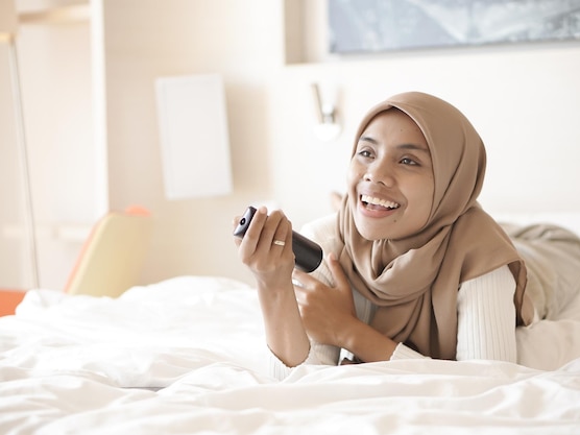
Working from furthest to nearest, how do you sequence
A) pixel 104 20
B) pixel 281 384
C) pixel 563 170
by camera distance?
1. pixel 104 20
2. pixel 563 170
3. pixel 281 384

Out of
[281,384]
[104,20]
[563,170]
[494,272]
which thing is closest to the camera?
[281,384]

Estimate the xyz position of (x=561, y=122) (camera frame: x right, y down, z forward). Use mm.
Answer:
(1062, -371, 3002)

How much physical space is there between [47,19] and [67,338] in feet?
7.85

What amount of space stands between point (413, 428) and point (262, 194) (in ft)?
8.53

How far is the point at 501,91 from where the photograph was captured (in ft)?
10.1

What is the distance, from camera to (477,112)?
3.11m

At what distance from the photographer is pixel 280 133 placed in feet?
11.7

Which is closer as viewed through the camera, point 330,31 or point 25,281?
point 330,31

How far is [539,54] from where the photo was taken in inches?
118

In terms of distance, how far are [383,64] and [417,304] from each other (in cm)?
181

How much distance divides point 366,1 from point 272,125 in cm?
70

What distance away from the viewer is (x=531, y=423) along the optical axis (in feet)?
3.67

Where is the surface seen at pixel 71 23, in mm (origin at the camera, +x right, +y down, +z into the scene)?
(-1136, -1009, 4033)

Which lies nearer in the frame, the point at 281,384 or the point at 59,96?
the point at 281,384

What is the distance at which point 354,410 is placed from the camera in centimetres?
117

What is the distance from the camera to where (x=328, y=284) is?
5.81 feet

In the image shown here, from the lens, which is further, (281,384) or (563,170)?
(563,170)

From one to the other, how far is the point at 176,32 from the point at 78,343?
225 cm

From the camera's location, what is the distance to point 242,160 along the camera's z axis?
368 cm

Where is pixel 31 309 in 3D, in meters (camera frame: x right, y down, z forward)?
(-0.75, 0.27, 2.26)

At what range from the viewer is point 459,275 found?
1598mm

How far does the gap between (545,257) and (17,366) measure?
147cm
